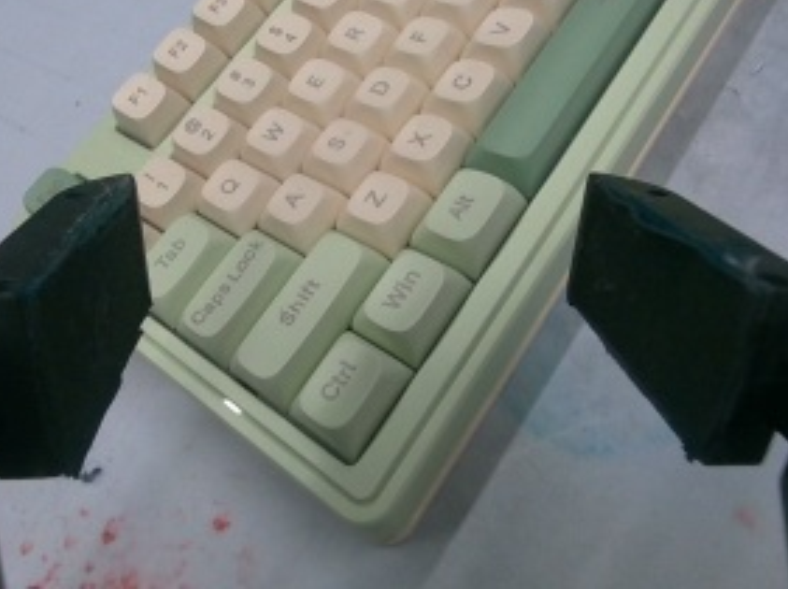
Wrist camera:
<question>In a copy of this image mirrored top-to-bottom, is the long green spacebar to the right or left of the Ctrl key at (360, 380)?</question>
<answer>right</answer>
<question>If the Ctrl key at (360, 380) shifted slightly left in the frame, would the horizontal distance between the Ctrl key at (360, 380) and the long green spacebar shrink?</question>
<answer>no</answer>
